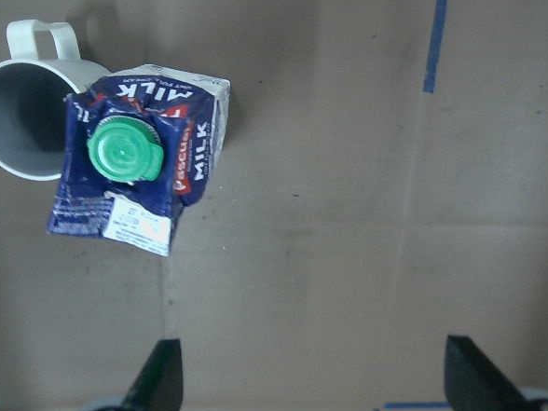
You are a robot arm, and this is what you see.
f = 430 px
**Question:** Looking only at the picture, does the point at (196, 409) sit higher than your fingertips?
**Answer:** No.

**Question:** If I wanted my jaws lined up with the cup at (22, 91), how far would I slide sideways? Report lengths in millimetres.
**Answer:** About 204 millimetres to the left.

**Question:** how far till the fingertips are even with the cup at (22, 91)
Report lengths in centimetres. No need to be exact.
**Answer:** Looks like 17 centimetres.

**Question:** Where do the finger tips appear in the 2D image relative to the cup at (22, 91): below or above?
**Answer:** In the 2D image, the finger tips are below the cup at (22, 91).

